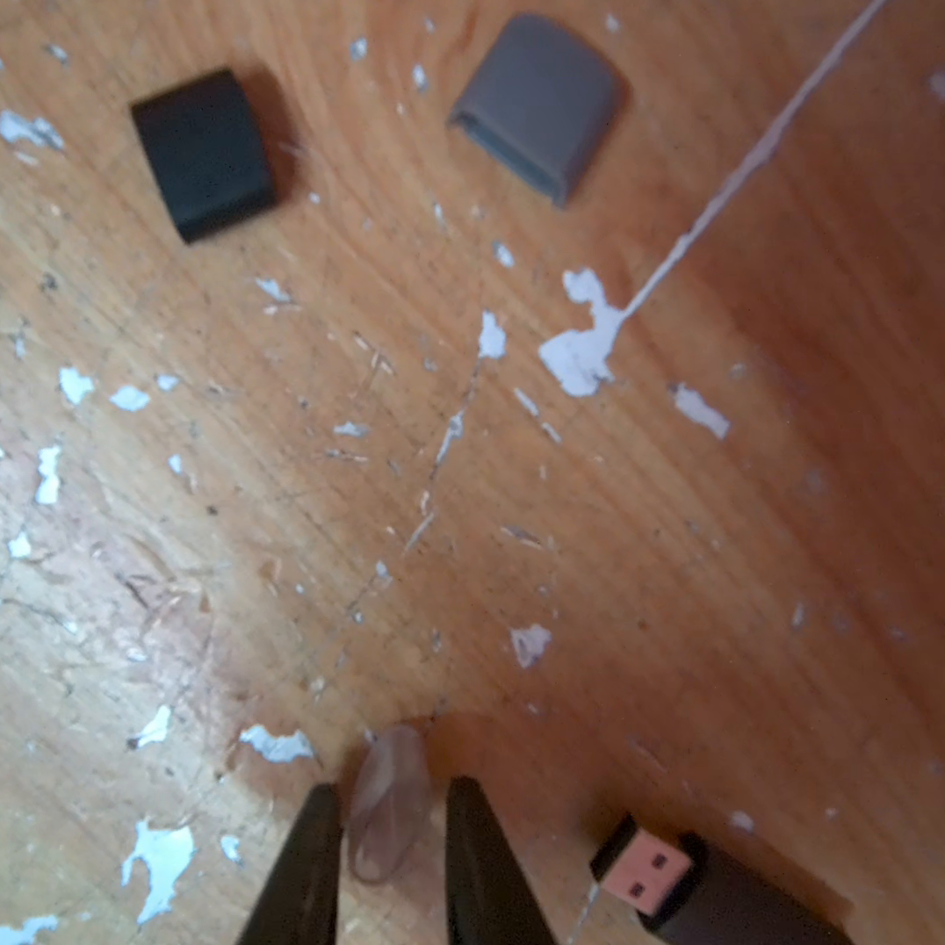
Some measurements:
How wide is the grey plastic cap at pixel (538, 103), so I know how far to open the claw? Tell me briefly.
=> I'd estimate 1.9 centimetres.
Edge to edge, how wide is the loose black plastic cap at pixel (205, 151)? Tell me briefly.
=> I'd say 1.5 centimetres.
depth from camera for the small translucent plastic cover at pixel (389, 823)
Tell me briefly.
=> Roughly 9.7 centimetres.
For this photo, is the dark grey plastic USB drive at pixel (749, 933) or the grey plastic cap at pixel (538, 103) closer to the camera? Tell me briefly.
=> The grey plastic cap is the nearer one.
